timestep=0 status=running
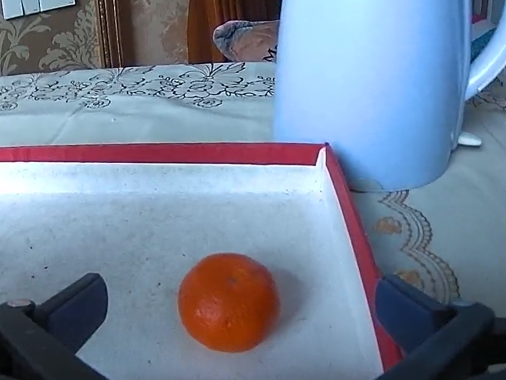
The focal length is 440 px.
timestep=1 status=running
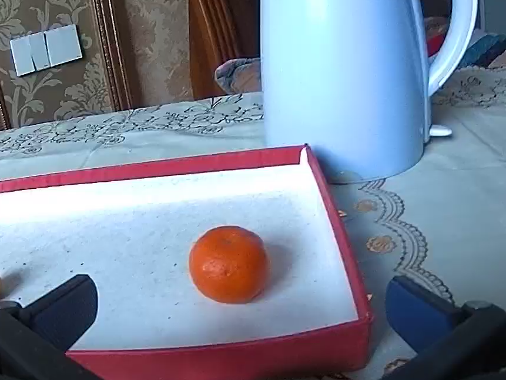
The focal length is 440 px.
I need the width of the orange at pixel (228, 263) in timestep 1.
0.042 m.

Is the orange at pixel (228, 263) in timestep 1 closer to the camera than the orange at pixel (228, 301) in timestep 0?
No.

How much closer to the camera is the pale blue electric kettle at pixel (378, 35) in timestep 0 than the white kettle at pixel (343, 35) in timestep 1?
0.056 m.

